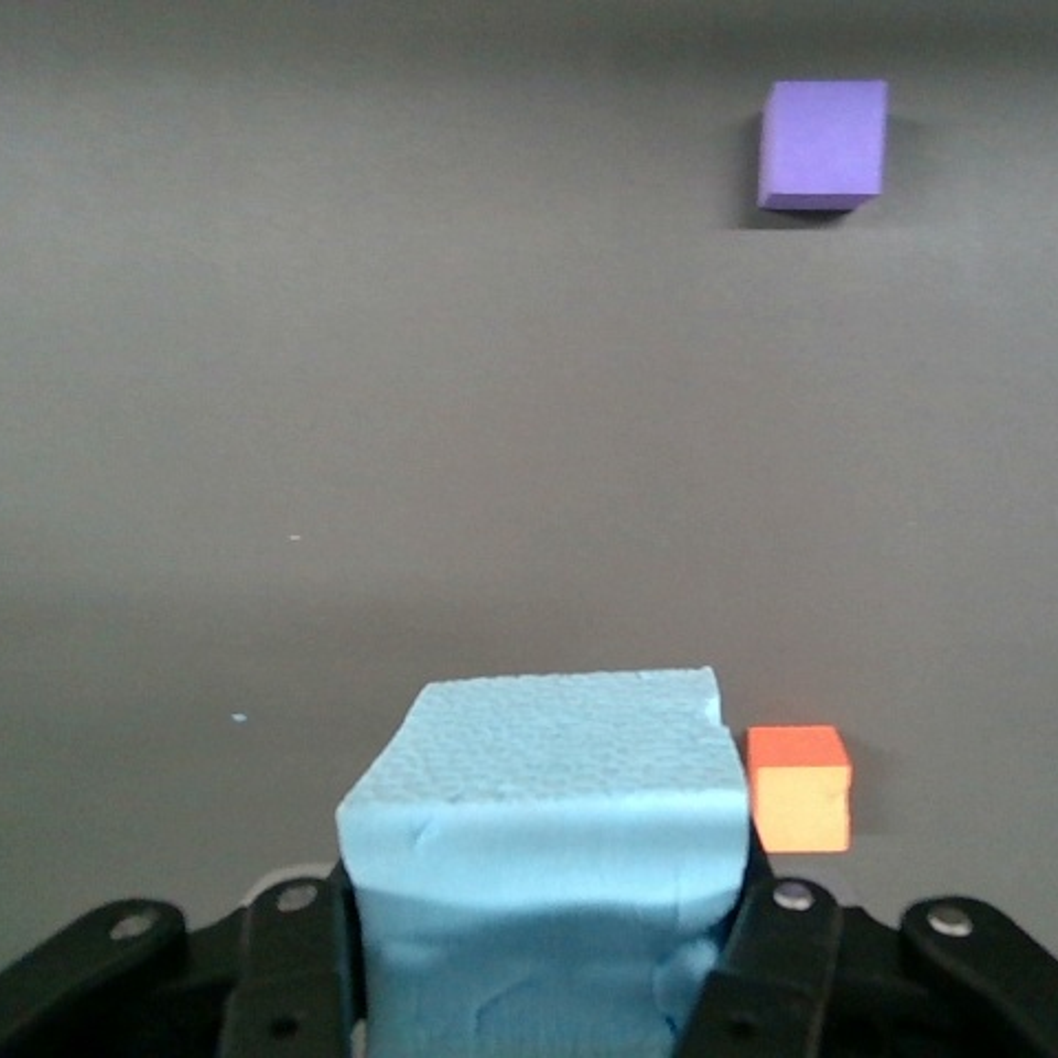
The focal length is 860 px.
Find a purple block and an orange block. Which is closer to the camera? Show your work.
Purple block: at (823, 126), depth ≈ 47.4 cm
Orange block: at (799, 765), depth ≈ 55.8 cm
Comparison: 47.4 < 55.8
Closer to the camera: purple block
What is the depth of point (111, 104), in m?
0.551
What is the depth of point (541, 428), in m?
0.577
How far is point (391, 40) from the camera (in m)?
0.531
